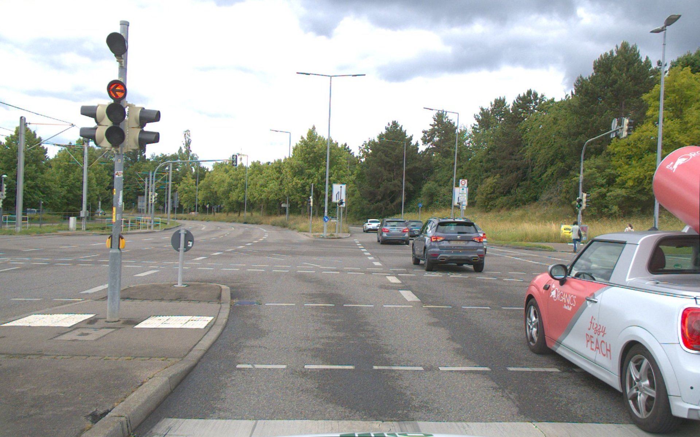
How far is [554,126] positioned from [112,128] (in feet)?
196

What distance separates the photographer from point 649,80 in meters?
51.4

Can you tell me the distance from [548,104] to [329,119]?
35844mm

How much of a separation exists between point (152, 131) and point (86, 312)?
2.91 m

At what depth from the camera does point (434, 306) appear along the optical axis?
1012cm

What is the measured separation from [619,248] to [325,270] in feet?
38.4

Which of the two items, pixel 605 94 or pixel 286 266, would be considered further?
pixel 605 94

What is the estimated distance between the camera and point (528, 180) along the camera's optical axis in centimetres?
6991

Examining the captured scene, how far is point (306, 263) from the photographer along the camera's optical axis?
1948 centimetres

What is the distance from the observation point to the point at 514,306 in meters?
10.4

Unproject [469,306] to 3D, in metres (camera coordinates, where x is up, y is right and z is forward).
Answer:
(-1.50, 1.96, 10.14)

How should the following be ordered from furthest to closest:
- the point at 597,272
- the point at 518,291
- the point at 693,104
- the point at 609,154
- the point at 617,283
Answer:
the point at 609,154 → the point at 693,104 → the point at 518,291 → the point at 597,272 → the point at 617,283

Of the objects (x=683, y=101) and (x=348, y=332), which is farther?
(x=683, y=101)

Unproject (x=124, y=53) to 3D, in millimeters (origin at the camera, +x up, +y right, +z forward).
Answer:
(2007, -3012, 7663)

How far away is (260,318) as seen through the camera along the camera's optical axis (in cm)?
867

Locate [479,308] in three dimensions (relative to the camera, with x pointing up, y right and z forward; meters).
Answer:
(-1.50, 2.08, 9.85)

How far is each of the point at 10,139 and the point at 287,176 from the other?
31.9m

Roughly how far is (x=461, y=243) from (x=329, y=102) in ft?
92.0

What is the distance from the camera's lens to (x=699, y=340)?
3.80 metres

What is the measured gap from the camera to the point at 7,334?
7.14 meters

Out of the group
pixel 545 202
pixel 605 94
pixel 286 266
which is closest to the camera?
pixel 286 266

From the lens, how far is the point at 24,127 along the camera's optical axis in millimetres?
68781

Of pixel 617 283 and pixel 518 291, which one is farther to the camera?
pixel 518 291
